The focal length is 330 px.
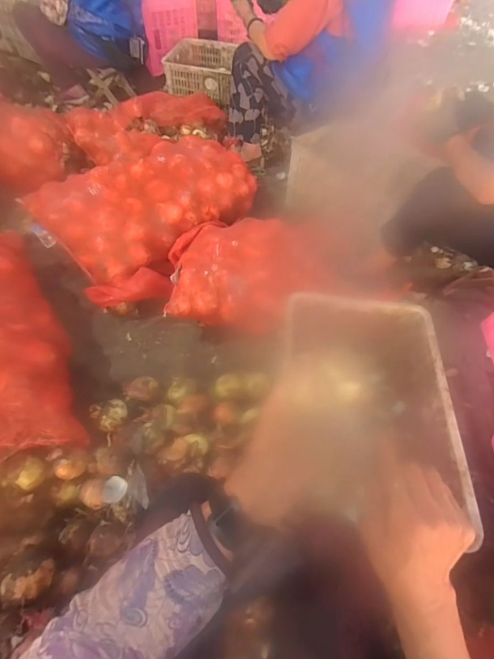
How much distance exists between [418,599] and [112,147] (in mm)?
1724

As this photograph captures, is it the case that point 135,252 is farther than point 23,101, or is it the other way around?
point 23,101

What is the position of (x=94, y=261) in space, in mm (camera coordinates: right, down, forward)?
(-507, -225, 1113)

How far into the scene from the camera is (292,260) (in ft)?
3.55

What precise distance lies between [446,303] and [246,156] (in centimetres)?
113.0

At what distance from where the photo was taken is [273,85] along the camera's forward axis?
4.550ft

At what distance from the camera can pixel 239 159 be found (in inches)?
51.80

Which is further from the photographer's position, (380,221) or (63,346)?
(380,221)

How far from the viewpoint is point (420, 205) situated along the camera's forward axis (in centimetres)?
95.7

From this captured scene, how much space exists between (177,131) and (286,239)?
93.2 centimetres

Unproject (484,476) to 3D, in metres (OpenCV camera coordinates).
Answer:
(0.585, 0.360, 0.824)

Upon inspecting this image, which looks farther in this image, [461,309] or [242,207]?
[242,207]

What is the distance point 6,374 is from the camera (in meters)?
0.74

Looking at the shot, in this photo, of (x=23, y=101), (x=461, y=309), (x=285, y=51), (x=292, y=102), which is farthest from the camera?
(x=23, y=101)

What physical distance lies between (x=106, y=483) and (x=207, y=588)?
0.55 m

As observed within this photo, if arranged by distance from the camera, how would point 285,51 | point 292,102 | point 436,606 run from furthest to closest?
point 292,102, point 285,51, point 436,606

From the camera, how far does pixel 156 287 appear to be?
3.720ft

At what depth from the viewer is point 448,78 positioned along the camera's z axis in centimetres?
214.7

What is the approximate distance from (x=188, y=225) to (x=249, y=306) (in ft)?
1.32

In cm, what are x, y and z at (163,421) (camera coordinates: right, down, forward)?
(-21.3, 23.3, 85.4)

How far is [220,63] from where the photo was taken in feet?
6.37

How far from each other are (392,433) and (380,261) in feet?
1.79

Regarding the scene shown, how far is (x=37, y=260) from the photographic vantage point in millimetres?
1208
